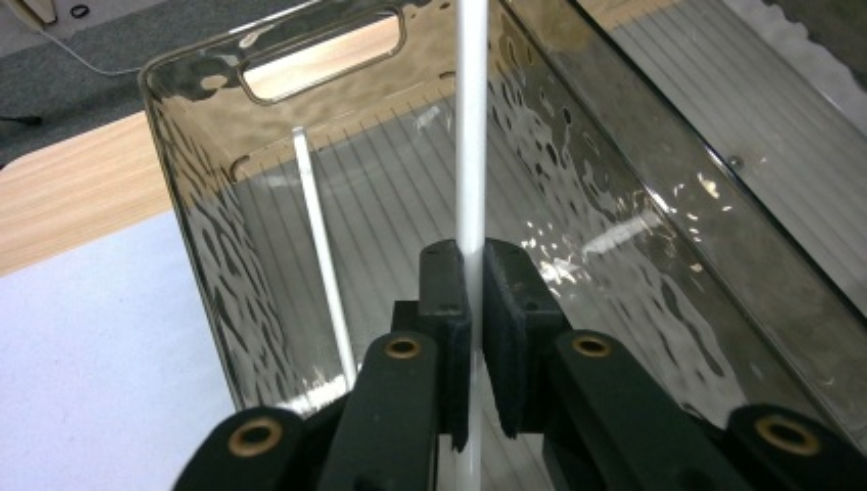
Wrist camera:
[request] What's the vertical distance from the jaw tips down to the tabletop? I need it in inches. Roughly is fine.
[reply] 4
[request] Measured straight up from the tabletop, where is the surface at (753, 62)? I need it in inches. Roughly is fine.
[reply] 0
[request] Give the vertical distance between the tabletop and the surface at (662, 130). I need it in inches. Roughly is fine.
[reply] 3
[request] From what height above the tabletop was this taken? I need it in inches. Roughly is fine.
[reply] 9
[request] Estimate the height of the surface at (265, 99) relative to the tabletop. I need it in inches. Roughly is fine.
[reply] 2
